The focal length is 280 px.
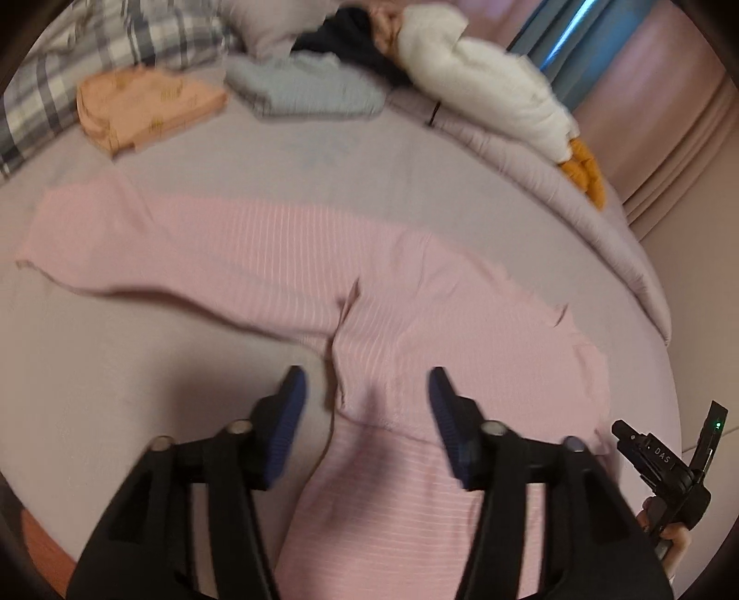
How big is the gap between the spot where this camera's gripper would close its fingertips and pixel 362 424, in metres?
0.06

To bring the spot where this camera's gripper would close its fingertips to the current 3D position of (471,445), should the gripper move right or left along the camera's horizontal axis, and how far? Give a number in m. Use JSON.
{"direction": "right", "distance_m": 0.028}

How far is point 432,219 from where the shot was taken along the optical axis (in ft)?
1.02

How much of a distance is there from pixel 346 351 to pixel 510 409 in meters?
0.15

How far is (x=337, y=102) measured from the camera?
1.184 ft

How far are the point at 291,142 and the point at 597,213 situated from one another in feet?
2.31

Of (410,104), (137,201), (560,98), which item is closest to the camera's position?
(137,201)

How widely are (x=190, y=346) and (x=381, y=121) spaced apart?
0.46 metres

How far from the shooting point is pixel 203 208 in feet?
0.67

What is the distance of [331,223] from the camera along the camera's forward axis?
24.7 cm

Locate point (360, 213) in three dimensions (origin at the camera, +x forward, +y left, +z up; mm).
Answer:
(271, 10, 87)

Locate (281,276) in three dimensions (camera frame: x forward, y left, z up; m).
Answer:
(0.204, 0.066, 0.019)

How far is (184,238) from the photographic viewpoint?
0.18 m

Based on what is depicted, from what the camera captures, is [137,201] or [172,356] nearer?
[172,356]

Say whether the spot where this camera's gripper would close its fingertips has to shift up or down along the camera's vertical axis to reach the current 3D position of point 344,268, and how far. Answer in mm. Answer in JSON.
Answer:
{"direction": "up", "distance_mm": 61}

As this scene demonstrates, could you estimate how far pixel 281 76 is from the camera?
33.3 cm

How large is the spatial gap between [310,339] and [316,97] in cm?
36.7

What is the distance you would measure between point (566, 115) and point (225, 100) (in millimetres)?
747

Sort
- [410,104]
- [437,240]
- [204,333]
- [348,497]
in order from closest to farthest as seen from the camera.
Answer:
[348,497], [204,333], [437,240], [410,104]

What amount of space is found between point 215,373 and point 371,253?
0.16m

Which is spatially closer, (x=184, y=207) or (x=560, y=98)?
(x=184, y=207)

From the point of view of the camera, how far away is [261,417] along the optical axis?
77 millimetres

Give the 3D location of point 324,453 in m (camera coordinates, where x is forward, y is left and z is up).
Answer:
(0.150, 0.028, -0.091)

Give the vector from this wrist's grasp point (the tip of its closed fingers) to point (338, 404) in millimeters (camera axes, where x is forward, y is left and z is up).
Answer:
(37, 20, -29)

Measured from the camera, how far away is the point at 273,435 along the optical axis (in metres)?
0.07

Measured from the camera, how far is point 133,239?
16.2cm
